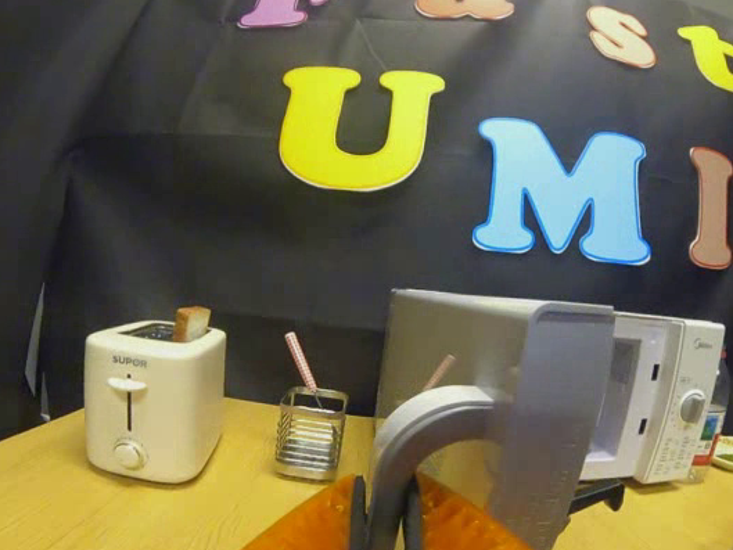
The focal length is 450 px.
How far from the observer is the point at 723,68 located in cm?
80.4

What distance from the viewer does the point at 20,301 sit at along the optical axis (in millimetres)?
715

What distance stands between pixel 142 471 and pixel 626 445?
21.08 inches

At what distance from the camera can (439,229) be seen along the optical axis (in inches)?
30.57

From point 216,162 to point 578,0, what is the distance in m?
0.995

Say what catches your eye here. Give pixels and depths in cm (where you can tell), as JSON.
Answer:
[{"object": "white microwave", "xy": [668, 399], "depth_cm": 41.4}, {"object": "metal mesh holder", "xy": [312, 434]}, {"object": "wooden table", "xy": [42, 546]}, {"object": "white toaster", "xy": [155, 399], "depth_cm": 38.6}]

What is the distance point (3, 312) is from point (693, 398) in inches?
43.90

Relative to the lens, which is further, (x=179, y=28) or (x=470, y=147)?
(x=179, y=28)

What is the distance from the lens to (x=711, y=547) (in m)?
0.253

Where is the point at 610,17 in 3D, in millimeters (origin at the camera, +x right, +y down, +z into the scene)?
(602, -767, 851)

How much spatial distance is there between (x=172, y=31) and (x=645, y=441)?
1292 millimetres

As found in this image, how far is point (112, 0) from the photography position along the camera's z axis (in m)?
0.751

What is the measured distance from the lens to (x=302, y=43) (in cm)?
86.3

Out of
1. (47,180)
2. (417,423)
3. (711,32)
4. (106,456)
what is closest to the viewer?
(417,423)

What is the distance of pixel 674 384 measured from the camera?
415 mm

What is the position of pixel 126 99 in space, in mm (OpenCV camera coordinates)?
(-535, -456, 843)

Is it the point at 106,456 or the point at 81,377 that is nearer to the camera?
the point at 106,456

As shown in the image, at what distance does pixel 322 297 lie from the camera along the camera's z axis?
2.580ft
